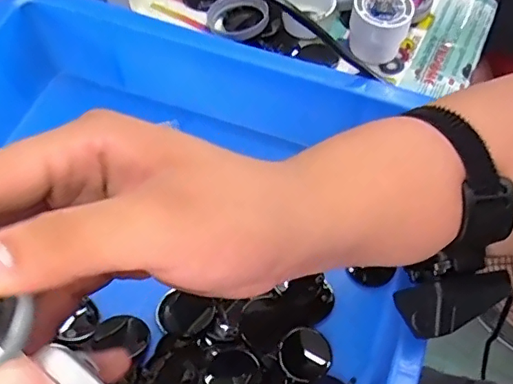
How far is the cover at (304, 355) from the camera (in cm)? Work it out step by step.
Endpoints: (304, 327), (305, 383)
Physical size ≈ 3.9 cm
Size in the image = √((305 − 304)² + (383 − 327)²) = 56 px
Focal length ≈ 540 px
Depth = focal length × physical size ÷ size in the image = 540 × 3.9 ÷ 56 = 37.6 cm
